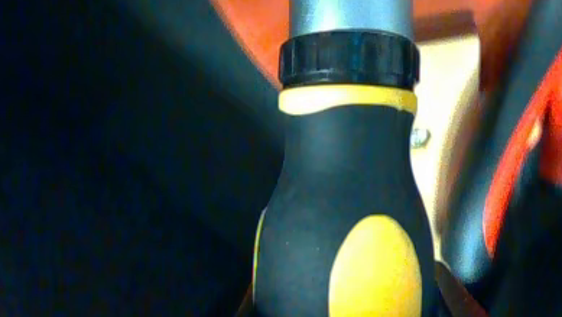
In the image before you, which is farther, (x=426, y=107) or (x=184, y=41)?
(x=184, y=41)

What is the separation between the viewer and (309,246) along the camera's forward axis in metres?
0.071

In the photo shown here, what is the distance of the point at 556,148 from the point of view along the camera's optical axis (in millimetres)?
140

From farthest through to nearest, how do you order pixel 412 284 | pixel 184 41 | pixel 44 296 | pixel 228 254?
1. pixel 228 254
2. pixel 184 41
3. pixel 44 296
4. pixel 412 284

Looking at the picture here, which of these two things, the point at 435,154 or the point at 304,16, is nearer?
the point at 304,16

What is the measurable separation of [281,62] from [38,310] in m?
0.070

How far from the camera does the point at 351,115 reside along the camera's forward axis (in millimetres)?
71

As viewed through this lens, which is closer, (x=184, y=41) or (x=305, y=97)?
(x=305, y=97)

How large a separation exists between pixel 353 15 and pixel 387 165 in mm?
24

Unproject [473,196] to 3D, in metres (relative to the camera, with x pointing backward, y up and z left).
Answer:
(-0.113, -0.010, -0.048)

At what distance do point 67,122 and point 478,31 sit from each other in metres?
0.117

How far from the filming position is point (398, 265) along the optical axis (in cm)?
7.0

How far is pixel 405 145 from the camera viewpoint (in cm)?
7.5

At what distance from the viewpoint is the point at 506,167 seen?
10.9cm

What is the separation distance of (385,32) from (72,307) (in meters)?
0.086

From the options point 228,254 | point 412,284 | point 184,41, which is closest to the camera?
point 412,284

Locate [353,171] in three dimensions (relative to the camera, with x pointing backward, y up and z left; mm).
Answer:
(-71, -2, -11)

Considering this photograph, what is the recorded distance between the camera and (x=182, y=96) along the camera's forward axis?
146mm

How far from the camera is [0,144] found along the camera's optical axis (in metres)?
0.121

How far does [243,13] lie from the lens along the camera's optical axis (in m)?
0.107

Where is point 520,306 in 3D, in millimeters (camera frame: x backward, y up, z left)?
(-166, -54, -88)

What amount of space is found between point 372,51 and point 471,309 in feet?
0.139

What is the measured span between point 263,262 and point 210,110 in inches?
3.18
